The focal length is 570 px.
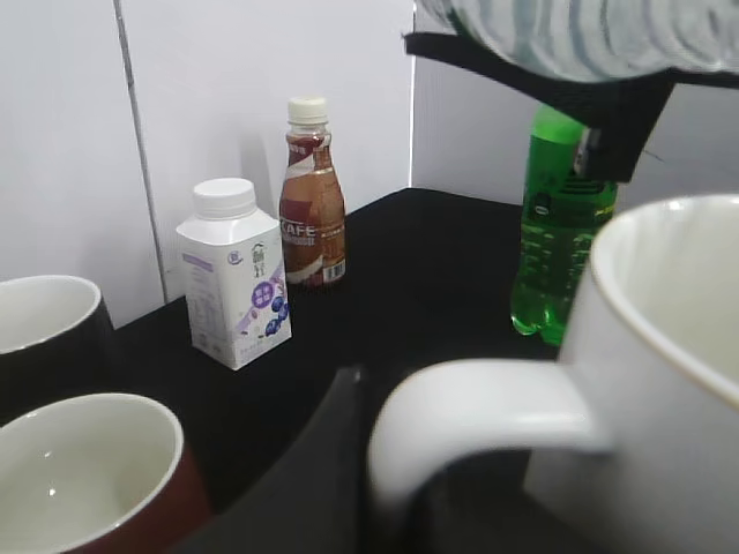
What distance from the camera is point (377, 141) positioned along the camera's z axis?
28.05 inches

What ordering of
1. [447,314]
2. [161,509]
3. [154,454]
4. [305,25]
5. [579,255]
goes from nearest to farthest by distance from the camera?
[161,509] → [154,454] → [579,255] → [447,314] → [305,25]

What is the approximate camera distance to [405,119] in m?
0.76

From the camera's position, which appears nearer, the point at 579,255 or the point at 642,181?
the point at 579,255

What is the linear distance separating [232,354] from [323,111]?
214mm

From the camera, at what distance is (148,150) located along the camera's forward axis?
0.44 metres

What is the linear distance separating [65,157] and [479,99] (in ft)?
1.62

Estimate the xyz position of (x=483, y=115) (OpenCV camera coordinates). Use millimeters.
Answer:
(144, -180, 721)

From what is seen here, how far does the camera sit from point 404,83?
2.422 ft

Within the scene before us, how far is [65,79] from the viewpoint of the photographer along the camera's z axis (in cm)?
37.6

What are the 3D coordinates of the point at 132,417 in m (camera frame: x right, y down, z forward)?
(-0.100, 0.067, 0.240)

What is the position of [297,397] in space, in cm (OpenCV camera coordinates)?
(-4.7, 9.1, 37.1)

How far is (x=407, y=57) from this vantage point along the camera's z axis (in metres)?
0.73

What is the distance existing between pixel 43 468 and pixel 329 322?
0.812 ft

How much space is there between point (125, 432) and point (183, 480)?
0.05 metres

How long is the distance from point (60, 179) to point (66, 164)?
0.43 inches

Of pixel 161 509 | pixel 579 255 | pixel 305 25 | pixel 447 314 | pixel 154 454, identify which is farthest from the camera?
pixel 305 25

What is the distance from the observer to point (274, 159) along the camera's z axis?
0.56m

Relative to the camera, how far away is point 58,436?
23.8 cm

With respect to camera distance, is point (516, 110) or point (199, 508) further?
point (516, 110)

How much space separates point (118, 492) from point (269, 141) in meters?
0.37

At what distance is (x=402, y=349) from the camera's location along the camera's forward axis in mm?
423

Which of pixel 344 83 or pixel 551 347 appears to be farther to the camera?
pixel 344 83
